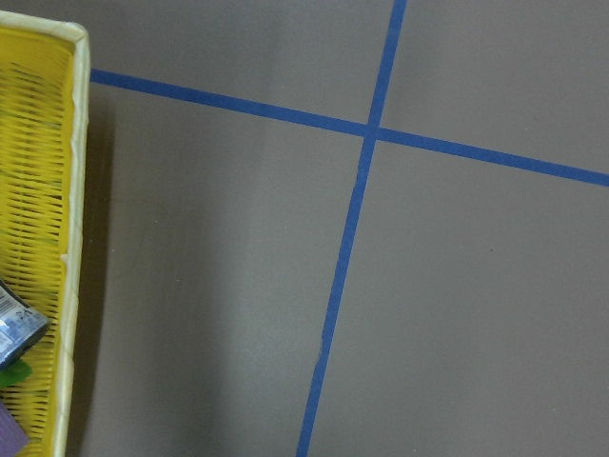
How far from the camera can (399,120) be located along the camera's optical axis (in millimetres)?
363

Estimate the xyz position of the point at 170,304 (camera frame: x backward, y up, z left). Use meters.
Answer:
(-0.372, -0.065, 0.113)

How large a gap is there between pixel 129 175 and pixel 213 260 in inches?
3.76

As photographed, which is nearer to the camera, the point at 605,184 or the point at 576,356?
the point at 605,184

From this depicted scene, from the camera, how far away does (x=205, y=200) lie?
36.1 centimetres

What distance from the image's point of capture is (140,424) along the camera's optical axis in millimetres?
386

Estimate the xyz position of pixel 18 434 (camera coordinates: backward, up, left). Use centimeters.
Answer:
(-34.5, -16.4, 22.6)

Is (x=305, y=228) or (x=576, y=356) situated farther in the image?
(x=576, y=356)

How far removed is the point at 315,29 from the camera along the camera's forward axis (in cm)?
34.7

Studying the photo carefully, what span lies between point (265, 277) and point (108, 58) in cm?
21.3

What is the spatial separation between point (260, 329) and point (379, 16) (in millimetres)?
277

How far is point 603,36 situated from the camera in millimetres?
362

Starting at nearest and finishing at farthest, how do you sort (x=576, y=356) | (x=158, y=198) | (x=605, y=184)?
(x=158, y=198)
(x=605, y=184)
(x=576, y=356)

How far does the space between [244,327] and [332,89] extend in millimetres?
213

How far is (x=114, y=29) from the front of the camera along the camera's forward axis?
0.336 meters

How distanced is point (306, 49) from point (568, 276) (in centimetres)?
30.4

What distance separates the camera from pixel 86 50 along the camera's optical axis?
0.879 feet

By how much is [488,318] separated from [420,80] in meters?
0.218

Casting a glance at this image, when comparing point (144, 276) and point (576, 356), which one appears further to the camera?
point (576, 356)

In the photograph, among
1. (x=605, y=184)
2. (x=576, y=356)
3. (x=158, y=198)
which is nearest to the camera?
(x=158, y=198)

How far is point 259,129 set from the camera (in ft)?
1.167

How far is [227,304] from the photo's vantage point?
37.6 cm

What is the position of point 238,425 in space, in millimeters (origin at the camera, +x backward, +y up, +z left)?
(-394, -178, 60)
